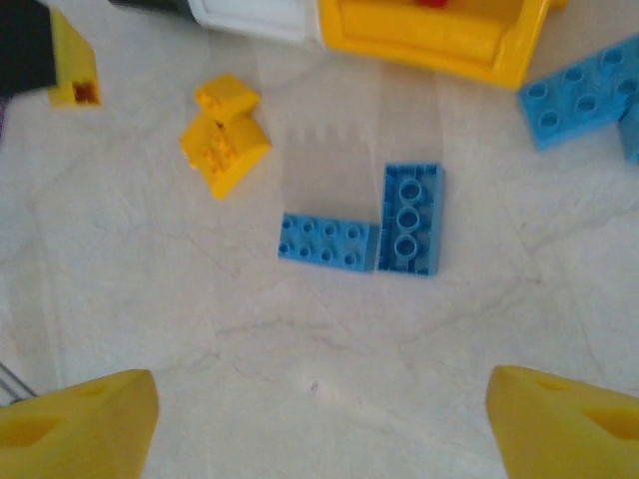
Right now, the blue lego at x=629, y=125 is 19.1 centimetres from the gripper tips.
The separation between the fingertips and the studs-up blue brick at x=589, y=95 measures 18.8 centimetres.
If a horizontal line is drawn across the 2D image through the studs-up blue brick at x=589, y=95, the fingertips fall below it.
